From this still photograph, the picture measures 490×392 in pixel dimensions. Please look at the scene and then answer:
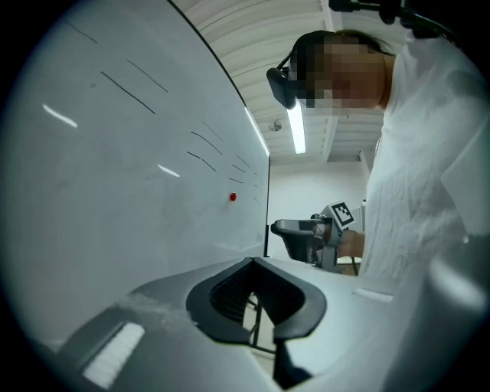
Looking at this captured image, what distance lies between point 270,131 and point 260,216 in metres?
2.061

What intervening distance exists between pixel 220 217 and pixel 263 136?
7.820 ft

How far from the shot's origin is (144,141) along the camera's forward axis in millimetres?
146

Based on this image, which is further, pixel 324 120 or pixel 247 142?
pixel 324 120

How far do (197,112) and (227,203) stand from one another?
0.900 ft

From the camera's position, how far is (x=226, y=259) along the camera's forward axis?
34.6 cm

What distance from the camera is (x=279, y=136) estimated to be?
218.3 cm

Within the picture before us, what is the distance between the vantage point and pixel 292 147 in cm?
244.2

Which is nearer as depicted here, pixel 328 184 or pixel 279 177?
pixel 328 184

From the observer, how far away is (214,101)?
11.88 inches

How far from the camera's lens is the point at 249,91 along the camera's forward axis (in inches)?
53.73

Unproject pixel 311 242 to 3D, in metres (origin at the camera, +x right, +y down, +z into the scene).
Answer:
(0.147, 0.108, 0.236)

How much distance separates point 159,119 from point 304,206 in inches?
103.96

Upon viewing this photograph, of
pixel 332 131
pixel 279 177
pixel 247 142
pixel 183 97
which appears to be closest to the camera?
pixel 183 97

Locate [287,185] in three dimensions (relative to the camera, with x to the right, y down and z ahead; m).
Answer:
(0.961, -0.269, 2.669)

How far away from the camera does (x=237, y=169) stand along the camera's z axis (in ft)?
1.414

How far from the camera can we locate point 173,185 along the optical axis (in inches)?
8.00

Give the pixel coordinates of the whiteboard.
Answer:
(116, 154)
